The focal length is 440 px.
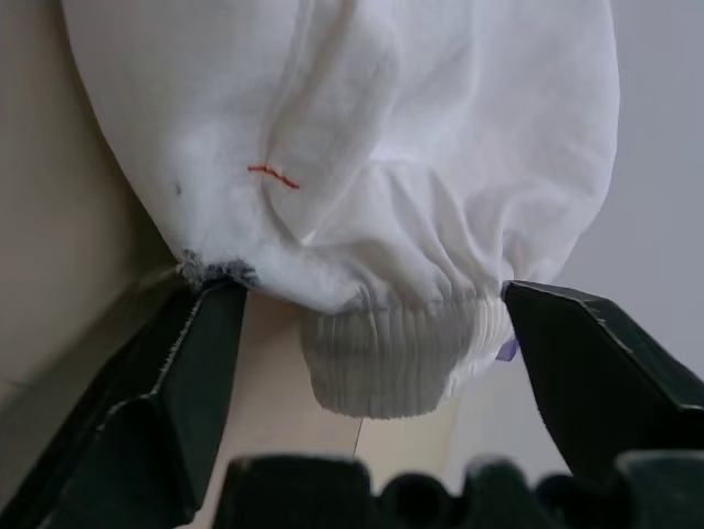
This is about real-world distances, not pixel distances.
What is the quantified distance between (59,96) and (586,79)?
14.4cm

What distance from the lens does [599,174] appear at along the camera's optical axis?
0.462 ft

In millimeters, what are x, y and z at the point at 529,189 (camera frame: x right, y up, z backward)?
(52, 22, -128)

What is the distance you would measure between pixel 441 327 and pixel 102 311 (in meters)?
0.071

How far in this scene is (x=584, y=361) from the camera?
0.247 ft

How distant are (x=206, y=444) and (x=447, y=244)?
0.218 feet

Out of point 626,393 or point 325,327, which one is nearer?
point 626,393

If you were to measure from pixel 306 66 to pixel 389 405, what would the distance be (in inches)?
3.17

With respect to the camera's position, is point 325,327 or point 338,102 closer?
point 338,102

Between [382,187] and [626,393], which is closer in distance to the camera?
[626,393]

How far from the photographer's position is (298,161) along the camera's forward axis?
0.249ft

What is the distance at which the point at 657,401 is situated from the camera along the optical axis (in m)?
0.061

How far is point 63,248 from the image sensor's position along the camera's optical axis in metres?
0.071

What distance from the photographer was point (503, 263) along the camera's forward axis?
0.385 feet

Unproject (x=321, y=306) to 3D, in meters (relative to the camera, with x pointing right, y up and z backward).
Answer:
(-0.006, -0.009, -0.092)

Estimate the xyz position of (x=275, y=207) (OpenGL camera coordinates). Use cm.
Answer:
(-1.3, 1.0, -7.8)

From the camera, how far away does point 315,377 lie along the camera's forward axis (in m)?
0.110

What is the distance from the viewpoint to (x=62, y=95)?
6.3 centimetres

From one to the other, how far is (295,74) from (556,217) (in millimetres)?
97

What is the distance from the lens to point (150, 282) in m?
0.079

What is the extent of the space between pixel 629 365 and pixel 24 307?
0.093m
